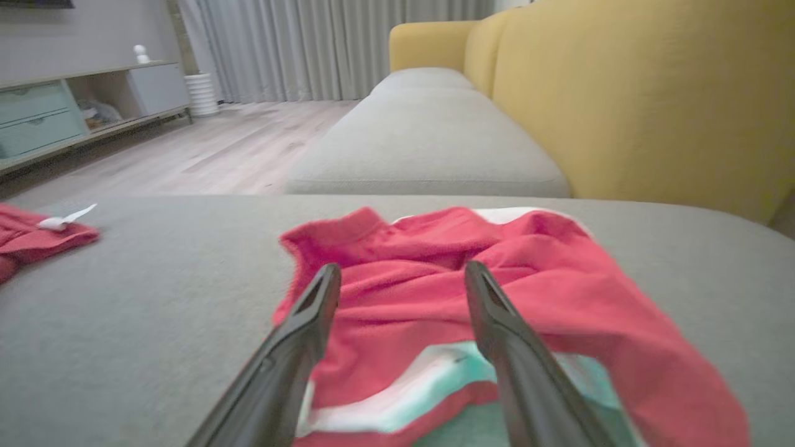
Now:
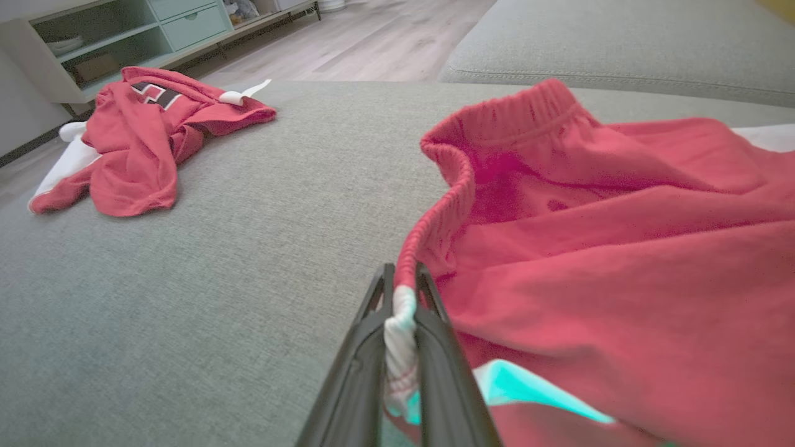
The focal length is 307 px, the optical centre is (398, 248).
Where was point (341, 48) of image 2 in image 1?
[213, 150]
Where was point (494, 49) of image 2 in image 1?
[323, 163]
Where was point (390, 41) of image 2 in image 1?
[263, 144]
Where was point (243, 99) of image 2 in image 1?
[65, 224]
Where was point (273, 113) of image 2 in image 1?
[95, 235]
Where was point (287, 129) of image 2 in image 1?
[107, 250]
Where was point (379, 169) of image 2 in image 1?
[183, 280]
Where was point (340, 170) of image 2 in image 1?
[148, 285]
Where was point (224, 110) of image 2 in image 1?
[42, 236]
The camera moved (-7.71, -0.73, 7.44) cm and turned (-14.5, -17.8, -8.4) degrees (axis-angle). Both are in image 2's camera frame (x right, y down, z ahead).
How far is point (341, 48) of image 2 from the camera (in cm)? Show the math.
Same point in image 1: (213, 150)
Lens distortion: small
With the camera's turn undone = (213, 150) rotated by (14.5, 17.8, 8.4) degrees = (332, 53)
Shift in x = 332 - 341 = -9 px, too small to triangulate
Estimated depth ≈ 187.6 cm
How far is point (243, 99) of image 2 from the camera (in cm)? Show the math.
Same point in image 1: (65, 224)
Lens distortion: too large to triangulate
Estimated depth ≈ 30.7 cm
